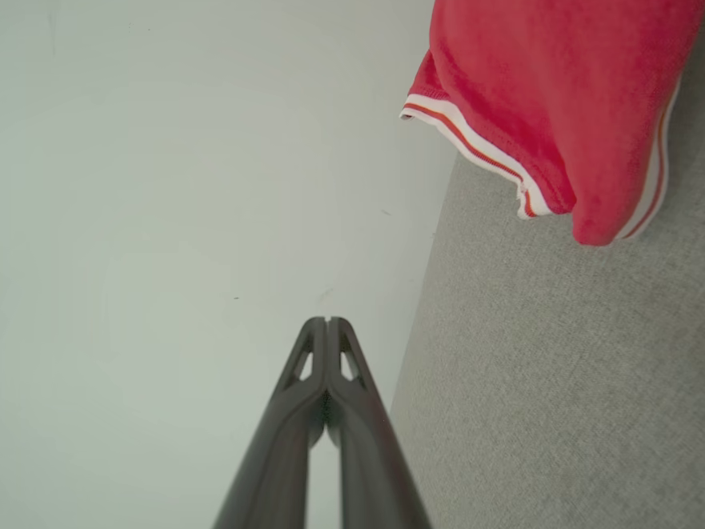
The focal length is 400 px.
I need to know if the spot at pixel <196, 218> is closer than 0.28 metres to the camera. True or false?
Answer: false
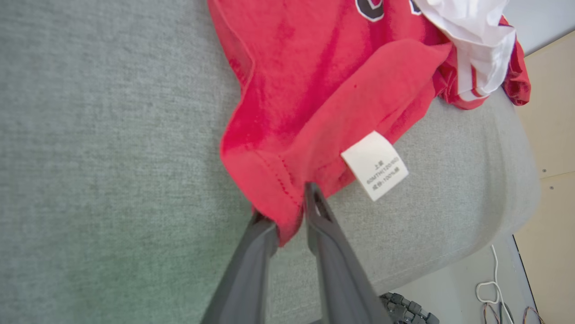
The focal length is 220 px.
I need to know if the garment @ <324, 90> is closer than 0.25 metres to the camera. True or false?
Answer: true
